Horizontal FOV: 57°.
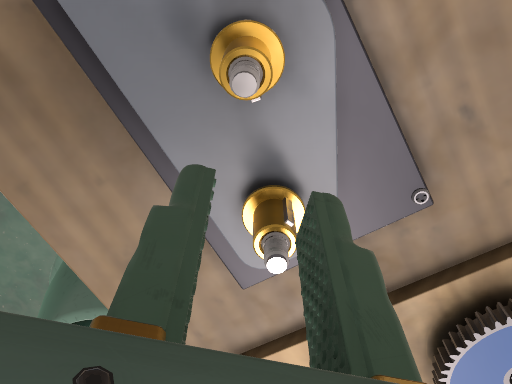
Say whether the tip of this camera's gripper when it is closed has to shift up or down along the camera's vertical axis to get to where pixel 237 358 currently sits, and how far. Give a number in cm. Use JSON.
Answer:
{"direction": "down", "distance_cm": 1.8}

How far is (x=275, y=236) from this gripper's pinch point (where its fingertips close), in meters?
0.04

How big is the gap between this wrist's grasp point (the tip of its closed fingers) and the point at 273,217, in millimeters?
47

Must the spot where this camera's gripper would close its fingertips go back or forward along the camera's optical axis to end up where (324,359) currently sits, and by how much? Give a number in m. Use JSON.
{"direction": "back", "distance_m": 0.052}

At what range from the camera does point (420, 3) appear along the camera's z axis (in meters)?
0.21

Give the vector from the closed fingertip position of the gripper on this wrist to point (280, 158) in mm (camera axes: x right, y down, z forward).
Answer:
(11, -20, 62)

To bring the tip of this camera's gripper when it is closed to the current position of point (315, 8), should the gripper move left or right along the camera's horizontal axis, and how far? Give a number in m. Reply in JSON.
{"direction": "right", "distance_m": 0.023}

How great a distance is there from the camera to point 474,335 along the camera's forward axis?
0.837ft

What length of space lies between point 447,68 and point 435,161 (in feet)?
0.16

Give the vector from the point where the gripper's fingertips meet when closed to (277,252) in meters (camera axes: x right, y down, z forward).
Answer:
(0.008, 0.019, 0.031)

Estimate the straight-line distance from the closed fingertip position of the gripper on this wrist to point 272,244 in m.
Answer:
0.04

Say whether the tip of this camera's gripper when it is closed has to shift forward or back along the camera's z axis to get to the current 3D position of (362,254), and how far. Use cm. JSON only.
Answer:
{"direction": "back", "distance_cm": 3.2}

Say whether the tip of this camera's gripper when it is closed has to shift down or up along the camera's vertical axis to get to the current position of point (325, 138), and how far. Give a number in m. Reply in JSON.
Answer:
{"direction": "up", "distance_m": 0.028}

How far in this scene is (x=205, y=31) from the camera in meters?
0.19

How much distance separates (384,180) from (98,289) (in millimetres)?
182

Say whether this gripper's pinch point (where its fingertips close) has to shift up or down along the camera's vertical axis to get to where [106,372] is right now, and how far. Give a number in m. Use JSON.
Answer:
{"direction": "down", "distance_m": 0.018}

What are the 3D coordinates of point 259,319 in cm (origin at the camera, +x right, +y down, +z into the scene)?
(0.2, 8.1, 29.8)

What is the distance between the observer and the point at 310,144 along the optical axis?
21.1 centimetres

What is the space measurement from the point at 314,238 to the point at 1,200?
4.287 ft

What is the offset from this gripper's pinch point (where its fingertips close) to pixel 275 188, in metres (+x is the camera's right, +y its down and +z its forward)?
(0.008, -0.006, 0.059)
